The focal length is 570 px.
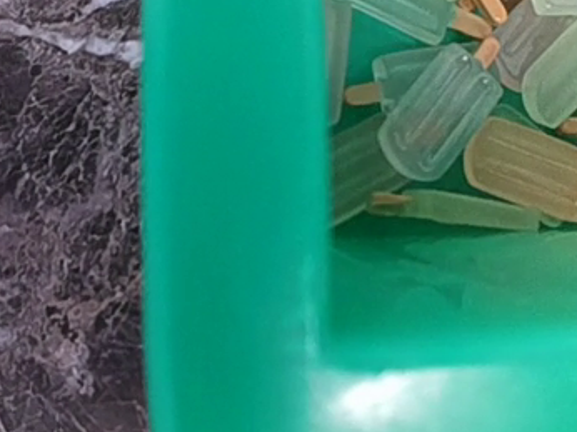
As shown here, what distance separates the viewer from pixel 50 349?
0.473ft

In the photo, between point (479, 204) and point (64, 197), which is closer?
point (479, 204)

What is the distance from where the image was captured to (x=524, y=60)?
11.1 cm

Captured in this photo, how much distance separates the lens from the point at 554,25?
0.111m

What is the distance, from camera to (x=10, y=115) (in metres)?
0.141

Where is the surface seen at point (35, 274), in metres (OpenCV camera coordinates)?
(-0.068, 0.015, 0.143)

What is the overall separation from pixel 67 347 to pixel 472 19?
5.05 inches

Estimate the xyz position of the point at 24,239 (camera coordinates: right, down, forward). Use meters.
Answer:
(-0.071, 0.006, 0.143)

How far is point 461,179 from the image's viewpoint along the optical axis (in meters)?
0.109

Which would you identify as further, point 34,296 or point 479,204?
point 34,296

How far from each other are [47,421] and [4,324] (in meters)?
0.030

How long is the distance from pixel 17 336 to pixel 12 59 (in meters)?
0.077

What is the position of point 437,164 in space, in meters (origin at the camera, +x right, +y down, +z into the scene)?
(0.029, -0.010, 0.108)

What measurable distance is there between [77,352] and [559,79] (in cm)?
13.7

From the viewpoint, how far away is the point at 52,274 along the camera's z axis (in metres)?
0.143

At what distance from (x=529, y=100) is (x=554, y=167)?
0.049ft

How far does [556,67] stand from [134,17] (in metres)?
0.103

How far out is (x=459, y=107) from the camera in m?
0.109

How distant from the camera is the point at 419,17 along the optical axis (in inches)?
4.22

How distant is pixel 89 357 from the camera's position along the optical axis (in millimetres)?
144

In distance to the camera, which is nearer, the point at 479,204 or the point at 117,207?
the point at 479,204
